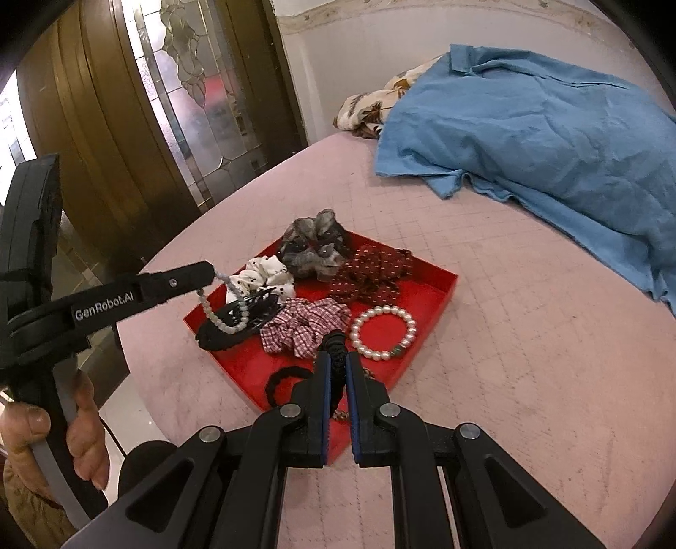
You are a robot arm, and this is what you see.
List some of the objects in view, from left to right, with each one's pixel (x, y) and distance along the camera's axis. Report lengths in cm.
white scrunchie: [263, 272], 30.2 cm
pink plaid scrunchie: [301, 327], 25.7 cm
gray sheer scrunchie: [319, 245], 32.2 cm
pearl bracelet: [367, 353], 25.2 cm
dark red scrunchie: [370, 277], 27.8 cm
red tray: [425, 294], 29.8 cm

